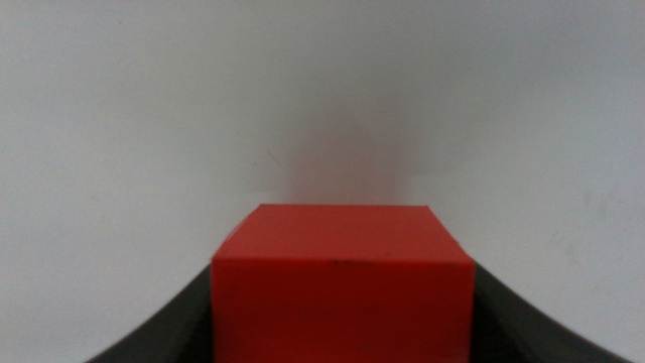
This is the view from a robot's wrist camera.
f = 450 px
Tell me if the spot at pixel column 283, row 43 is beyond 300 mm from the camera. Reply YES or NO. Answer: NO.
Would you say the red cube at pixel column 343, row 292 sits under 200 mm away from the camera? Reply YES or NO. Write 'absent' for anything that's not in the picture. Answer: YES.
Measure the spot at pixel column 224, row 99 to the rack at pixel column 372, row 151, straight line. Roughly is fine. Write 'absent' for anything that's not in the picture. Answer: absent
